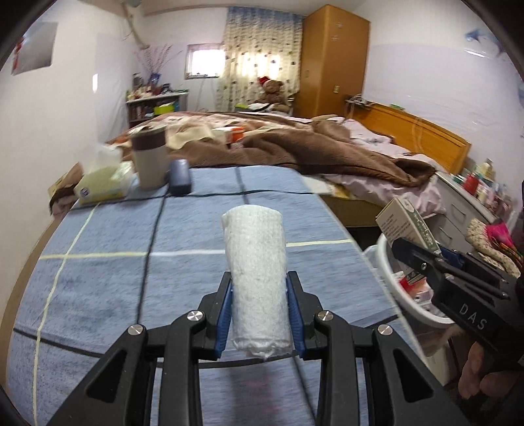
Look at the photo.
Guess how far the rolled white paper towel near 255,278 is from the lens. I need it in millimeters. The depth is 111 mm.
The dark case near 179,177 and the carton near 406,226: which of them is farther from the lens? Looks like the dark case.
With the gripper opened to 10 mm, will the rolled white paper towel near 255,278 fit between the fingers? no
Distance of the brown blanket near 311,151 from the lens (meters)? It's 0.726 m away.
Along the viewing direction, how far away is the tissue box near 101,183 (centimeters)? Approximately 32.3 cm.
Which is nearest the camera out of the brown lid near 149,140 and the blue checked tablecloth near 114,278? The blue checked tablecloth, it seems.
